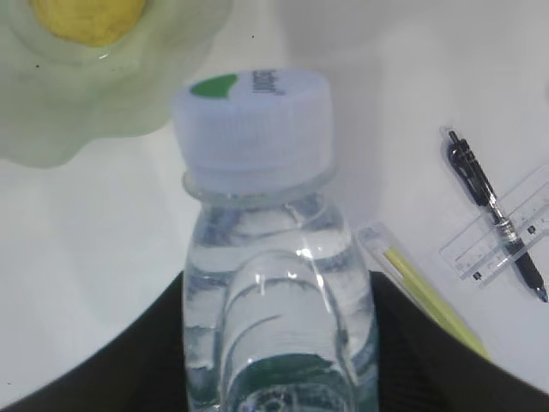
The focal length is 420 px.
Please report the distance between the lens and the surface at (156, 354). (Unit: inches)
3.1 inches.

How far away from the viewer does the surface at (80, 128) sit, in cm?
29.0 centimeters.

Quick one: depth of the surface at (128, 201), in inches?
11.8 inches.

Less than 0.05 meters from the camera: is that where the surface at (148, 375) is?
No.

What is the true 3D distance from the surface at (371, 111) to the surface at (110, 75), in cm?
18.0 centimeters.

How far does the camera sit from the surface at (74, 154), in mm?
293 millimeters.

